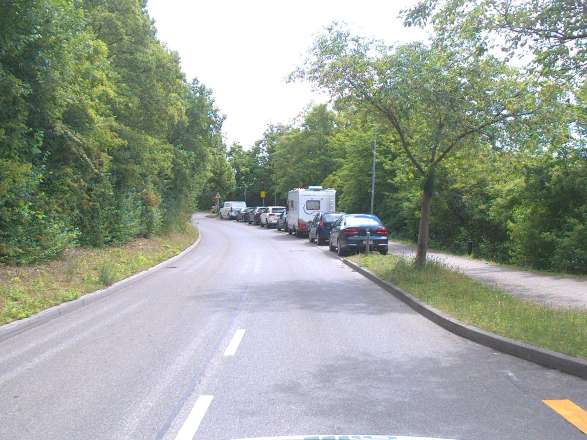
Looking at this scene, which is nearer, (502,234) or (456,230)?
(502,234)

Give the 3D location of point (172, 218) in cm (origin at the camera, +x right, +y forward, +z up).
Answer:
(-591, 2939, 5)

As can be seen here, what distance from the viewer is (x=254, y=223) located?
2166 inches

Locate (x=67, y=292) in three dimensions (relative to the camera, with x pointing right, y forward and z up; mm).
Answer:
(-3897, 10423, -1193)

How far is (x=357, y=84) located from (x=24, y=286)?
740 cm

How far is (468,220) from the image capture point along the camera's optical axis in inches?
1013

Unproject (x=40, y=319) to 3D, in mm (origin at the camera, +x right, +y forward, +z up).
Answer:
(-3399, 8151, -1285)

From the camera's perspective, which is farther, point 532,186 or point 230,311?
point 532,186

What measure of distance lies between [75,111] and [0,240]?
124 inches

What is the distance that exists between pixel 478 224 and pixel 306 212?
38.8ft

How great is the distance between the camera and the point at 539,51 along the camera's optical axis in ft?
22.2

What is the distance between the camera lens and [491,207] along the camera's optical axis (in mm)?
21364

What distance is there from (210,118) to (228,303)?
19.2 m

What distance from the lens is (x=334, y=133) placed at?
6072 cm

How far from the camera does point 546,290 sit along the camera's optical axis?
11261mm

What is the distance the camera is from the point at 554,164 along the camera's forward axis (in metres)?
16.1

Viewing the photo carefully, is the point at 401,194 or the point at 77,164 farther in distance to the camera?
the point at 401,194

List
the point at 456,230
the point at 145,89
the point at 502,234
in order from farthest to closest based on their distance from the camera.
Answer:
1. the point at 456,230
2. the point at 502,234
3. the point at 145,89

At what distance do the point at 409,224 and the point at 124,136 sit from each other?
17037 mm

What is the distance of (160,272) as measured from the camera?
1626 cm

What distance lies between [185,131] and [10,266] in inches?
675

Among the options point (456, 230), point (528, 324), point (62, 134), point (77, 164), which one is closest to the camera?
point (528, 324)

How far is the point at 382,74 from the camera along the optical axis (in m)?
12.5
